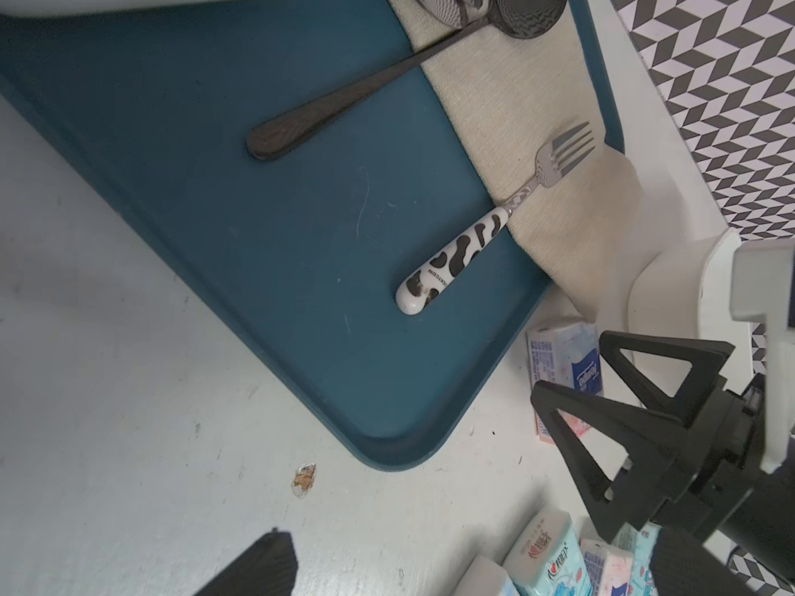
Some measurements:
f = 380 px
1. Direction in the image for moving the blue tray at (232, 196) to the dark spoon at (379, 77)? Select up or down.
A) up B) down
A
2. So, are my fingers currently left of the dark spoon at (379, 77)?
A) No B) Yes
A
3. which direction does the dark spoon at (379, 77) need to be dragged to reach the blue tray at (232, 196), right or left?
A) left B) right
A
